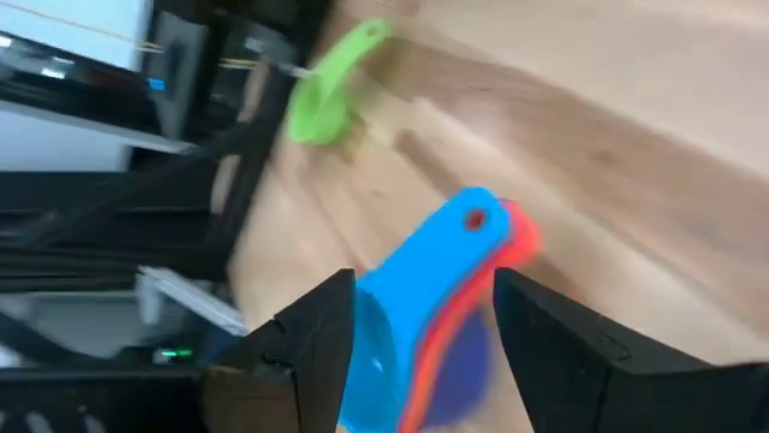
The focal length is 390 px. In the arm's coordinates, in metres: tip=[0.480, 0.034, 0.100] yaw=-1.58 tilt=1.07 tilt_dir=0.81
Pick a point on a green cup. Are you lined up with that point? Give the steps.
Green cup: pixel (319, 104)
Going straight down, the gripper lands at: (605, 300)
Error right in the image ≈ -0.210 m
Error up in the image ≈ 0.186 m
Image right, in the arm's axes = (cos(yaw), sin(yaw)) = (cos(-1.58), sin(-1.58)) = (-0.009, -1.000)
Image up, in the arm's axes = (-sin(yaw), cos(yaw)) = (1.000, -0.009)
Move = error right · image right + error up · image up = -0.210 · (-0.009, -1.000) + 0.186 · (1.000, -0.009) = (0.188, 0.208) m
Target = tip + move = (0.480, 0.034) + (0.188, 0.208) = (0.668, 0.242) m
Distance to move = √(0.188² + 0.208²) = 0.280 m
Lined up (within 0.02 m)? 0.280 ≥ 0.02, so no
